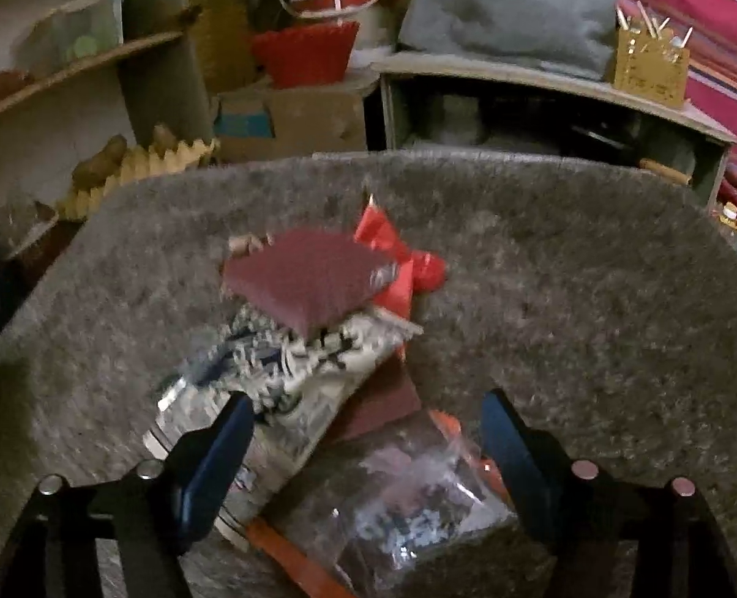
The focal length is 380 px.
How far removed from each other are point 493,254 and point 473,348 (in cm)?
8.8

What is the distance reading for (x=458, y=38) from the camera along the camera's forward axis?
690 mm

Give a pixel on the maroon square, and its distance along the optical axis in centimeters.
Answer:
(310, 277), 16.0 centimeters

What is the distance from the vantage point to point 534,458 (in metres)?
0.072

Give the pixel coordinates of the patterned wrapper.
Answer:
[279,381]

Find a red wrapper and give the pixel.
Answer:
[401, 258]

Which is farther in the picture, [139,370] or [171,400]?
[139,370]

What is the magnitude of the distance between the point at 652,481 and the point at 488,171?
308mm

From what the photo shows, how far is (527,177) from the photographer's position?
0.340 metres

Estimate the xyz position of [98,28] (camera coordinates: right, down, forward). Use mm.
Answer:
(-472, -471, 396)

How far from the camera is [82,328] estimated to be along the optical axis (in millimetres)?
235

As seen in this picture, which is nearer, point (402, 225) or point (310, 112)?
point (402, 225)

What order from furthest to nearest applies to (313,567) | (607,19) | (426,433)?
(607,19)
(426,433)
(313,567)

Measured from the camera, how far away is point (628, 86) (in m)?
0.508

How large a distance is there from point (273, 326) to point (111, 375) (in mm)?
144

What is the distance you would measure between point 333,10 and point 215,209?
27.38 inches

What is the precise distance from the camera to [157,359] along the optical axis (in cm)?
21.1

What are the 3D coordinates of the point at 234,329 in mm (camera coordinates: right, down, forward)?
(-59, 14, 157)

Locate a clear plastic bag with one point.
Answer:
(414,503)

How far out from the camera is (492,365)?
0.193 meters

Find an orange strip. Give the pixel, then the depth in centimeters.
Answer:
(328,583), 10.6 centimeters

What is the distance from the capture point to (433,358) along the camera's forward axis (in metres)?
0.200
